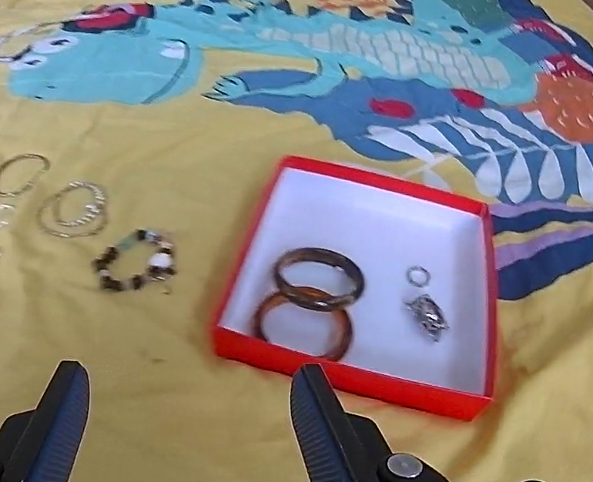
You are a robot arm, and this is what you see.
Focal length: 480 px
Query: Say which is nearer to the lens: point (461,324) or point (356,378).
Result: point (356,378)
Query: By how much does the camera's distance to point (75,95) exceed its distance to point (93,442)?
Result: approximately 0.316 m
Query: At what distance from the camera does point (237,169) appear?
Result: approximately 0.485 m
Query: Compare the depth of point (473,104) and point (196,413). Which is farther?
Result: point (473,104)
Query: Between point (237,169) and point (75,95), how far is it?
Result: approximately 0.288 m
